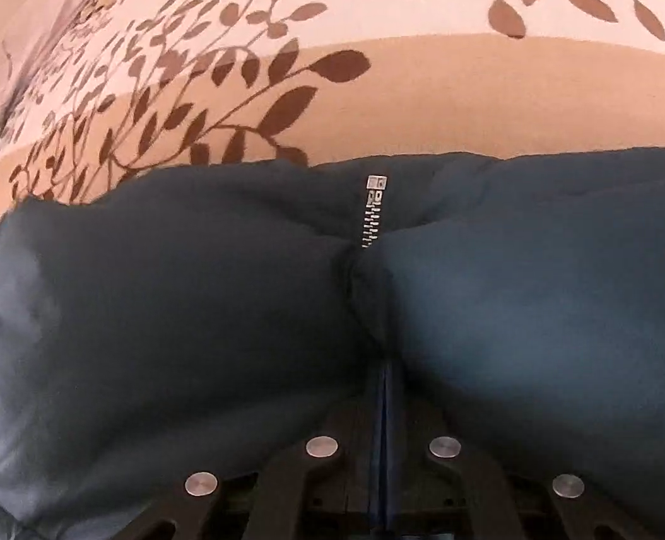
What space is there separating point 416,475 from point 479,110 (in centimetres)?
13.7

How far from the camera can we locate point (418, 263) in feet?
0.337

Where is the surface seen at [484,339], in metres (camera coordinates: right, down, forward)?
(0.035, 0.016, 0.086)

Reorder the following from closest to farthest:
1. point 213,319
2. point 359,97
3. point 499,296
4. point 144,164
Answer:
point 499,296 → point 213,319 → point 359,97 → point 144,164

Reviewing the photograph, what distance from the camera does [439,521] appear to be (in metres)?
0.059

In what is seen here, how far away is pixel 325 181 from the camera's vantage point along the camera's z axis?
135 millimetres

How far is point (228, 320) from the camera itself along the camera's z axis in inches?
4.15

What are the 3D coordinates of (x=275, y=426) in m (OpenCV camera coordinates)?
(-0.017, 0.044, 0.103)

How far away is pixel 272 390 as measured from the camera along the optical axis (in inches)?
4.23

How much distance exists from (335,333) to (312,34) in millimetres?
171

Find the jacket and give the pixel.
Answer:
(580,306)

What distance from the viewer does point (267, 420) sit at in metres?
0.103

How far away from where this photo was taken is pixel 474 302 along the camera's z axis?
0.089 meters

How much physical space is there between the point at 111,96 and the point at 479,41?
0.268 m

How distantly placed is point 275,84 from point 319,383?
0.500 ft

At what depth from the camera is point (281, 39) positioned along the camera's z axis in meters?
0.200

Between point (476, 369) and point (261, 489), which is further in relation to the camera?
point (476, 369)

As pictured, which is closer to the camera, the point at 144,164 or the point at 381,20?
the point at 381,20
